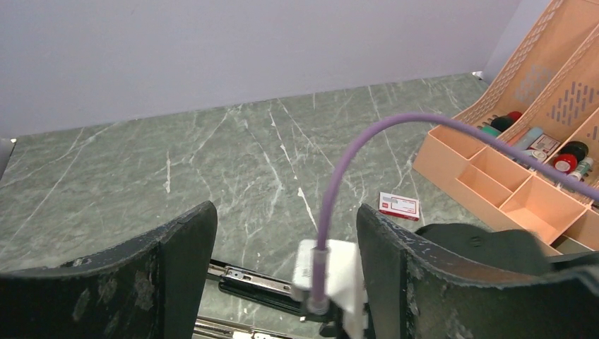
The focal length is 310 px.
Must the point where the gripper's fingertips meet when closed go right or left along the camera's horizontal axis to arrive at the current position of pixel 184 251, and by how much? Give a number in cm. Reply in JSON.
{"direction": "left", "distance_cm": 3.4}

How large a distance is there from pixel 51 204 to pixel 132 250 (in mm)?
555

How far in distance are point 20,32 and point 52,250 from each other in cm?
35.7

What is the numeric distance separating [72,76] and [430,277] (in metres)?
0.70

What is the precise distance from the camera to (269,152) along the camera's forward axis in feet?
1.99

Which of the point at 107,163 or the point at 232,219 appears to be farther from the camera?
the point at 107,163

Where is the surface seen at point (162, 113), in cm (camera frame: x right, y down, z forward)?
(-30.0, -12.8, 67.0)

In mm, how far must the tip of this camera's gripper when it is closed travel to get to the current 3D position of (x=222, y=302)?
324

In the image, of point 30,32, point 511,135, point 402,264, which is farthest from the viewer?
point 511,135

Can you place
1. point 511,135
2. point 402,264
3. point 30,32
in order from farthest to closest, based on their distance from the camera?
point 511,135 → point 30,32 → point 402,264

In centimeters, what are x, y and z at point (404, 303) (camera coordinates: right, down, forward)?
(2.9, 3.6, 8.3)

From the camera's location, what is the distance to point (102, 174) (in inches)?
21.61

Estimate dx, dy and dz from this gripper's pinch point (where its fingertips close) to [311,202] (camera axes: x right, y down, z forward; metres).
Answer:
(0.029, 0.036, 0.382)

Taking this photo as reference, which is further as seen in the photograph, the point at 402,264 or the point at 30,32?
the point at 30,32

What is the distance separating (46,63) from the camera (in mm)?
534

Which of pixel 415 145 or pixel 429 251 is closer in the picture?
pixel 429 251

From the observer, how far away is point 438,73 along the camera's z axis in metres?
0.83

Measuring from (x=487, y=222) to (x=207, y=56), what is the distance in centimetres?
60.3

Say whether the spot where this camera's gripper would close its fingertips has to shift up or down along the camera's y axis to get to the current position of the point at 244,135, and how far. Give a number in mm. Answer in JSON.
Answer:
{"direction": "up", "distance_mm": 93}

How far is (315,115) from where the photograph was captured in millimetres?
691

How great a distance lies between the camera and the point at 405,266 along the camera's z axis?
8.2 cm

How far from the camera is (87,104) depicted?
60.6 cm

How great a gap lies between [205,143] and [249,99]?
166 millimetres

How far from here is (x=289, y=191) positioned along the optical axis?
0.55 meters

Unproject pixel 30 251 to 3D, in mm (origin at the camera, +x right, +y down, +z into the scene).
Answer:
(-397, 118, 446)

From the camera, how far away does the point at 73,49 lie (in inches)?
20.86

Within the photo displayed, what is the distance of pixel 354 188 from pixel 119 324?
50.7 cm
